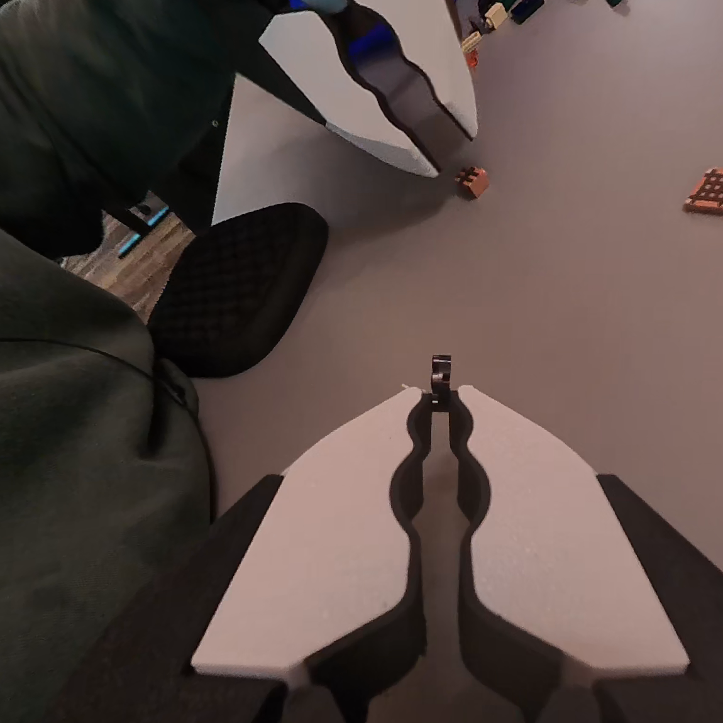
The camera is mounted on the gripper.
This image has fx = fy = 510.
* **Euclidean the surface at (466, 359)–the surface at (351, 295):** 102 millimetres
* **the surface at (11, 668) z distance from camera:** 184 millimetres
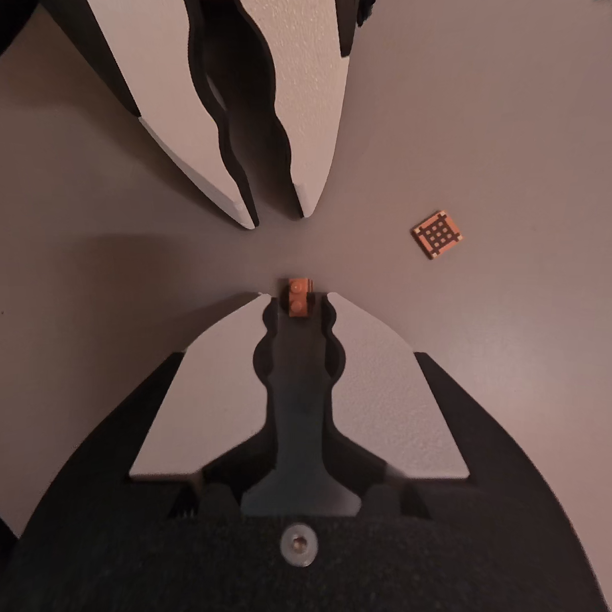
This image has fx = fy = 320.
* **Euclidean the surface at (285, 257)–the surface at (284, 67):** 70 millimetres
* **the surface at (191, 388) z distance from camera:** 81 millimetres
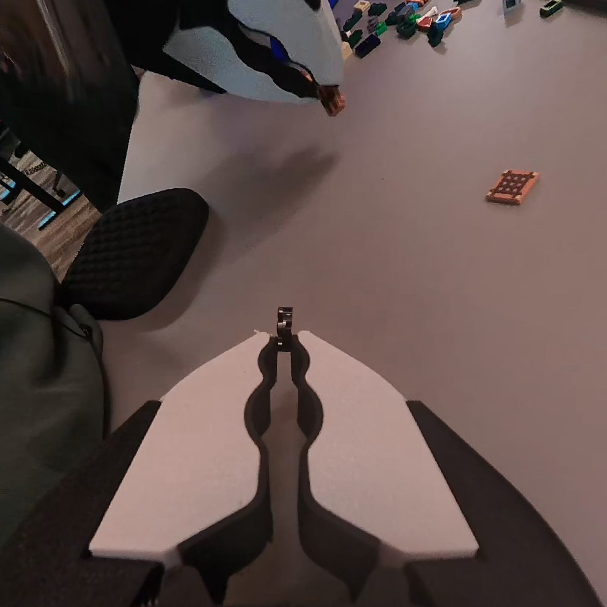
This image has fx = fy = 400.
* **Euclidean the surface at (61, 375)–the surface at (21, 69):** 193 millimetres
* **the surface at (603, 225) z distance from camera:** 164 millimetres
